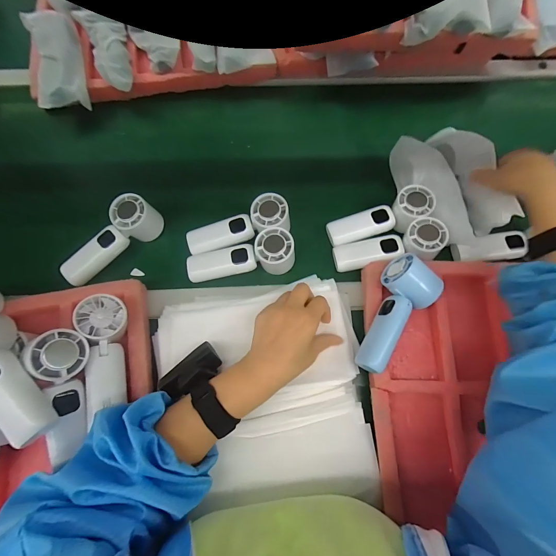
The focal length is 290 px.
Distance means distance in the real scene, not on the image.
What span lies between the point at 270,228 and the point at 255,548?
334 millimetres

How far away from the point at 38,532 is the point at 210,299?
11.28 inches

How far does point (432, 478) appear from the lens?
0.344m

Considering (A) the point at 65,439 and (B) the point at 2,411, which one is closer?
(B) the point at 2,411

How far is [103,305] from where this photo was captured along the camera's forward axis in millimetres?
345

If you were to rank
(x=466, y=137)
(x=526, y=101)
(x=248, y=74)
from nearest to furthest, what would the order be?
(x=466, y=137)
(x=248, y=74)
(x=526, y=101)

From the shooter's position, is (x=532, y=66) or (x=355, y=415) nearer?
(x=355, y=415)

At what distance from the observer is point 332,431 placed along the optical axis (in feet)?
1.142

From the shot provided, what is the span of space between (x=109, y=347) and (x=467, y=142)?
0.581m

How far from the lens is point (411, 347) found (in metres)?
0.391

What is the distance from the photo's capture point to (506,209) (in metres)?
0.434

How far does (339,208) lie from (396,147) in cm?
17.6

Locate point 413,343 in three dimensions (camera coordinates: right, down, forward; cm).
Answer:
(18.2, 8.8, 39.2)

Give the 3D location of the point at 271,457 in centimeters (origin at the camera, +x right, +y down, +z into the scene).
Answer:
(-0.8, 20.5, 33.0)

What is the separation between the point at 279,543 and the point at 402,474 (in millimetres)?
189

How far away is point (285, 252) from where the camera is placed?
0.396 m

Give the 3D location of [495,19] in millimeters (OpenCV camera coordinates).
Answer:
(350, -416, 473)

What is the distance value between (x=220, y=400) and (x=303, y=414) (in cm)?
11.2

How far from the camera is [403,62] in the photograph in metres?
0.547

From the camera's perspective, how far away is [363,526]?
0.230m

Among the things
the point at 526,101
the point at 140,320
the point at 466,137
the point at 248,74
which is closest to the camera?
the point at 140,320

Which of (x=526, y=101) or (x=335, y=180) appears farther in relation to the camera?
(x=526, y=101)

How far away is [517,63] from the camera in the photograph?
0.579 metres
